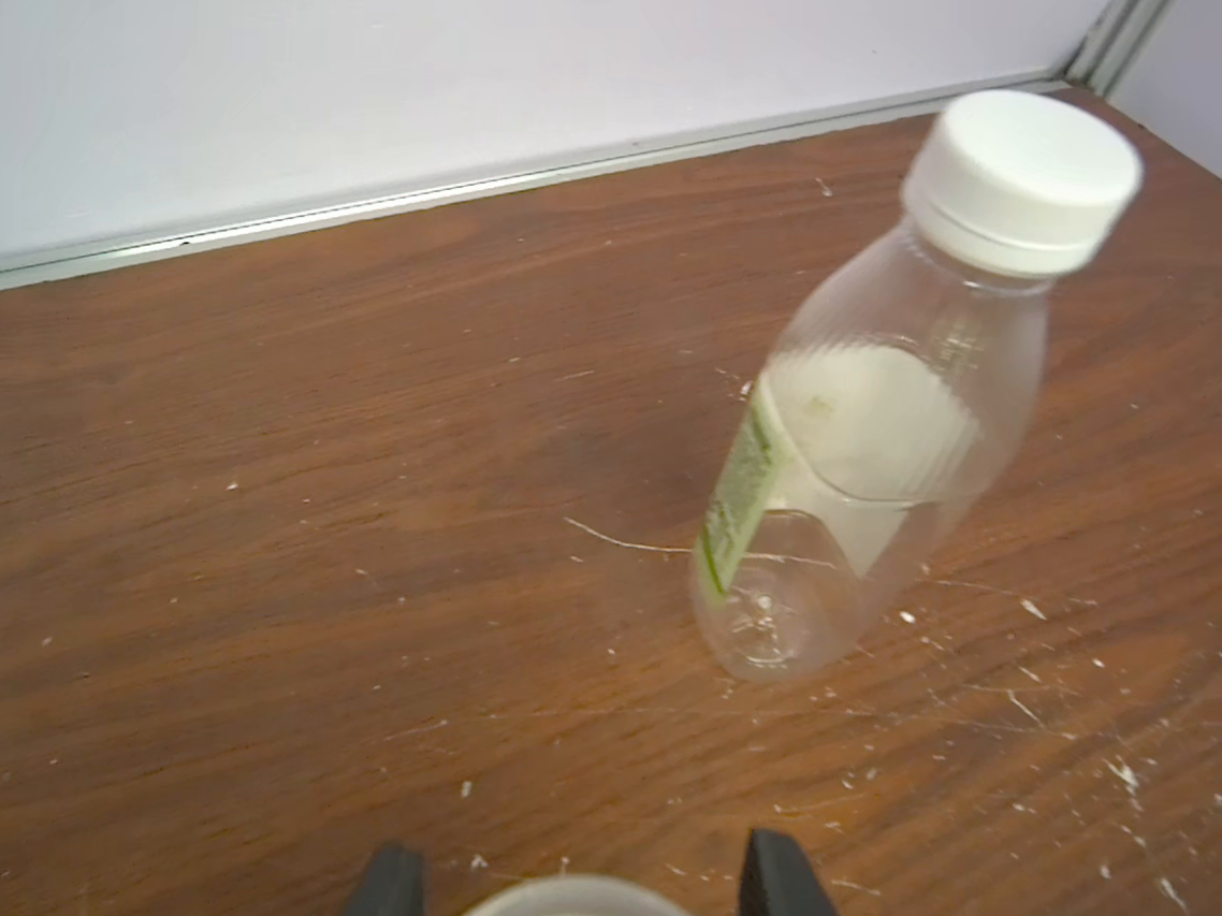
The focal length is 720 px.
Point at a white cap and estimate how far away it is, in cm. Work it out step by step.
Position in the image: (1020, 182)
Opposite edges: (928, 135), (1108, 235)
Apparent size = √((1108 − 928)² + (235 − 135)²) = 206 px
True size ≈ 4.1 cm
Distance = focal length × true size ÷ apparent size = 720 × 4.1 ÷ 206 = 14.3 cm
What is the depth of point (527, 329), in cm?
39.7
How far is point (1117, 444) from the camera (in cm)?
37.9
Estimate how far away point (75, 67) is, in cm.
36.4
